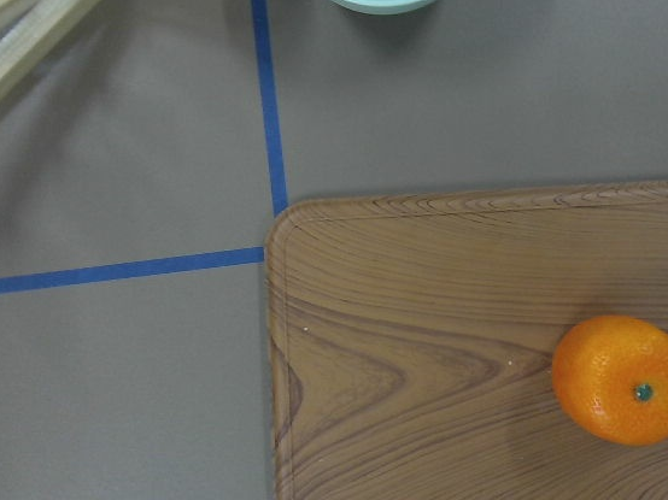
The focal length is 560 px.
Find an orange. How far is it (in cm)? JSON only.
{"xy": [621, 372], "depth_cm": 30.3}
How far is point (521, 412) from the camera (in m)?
0.345
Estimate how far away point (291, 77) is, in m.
0.371
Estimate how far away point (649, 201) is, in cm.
35.6
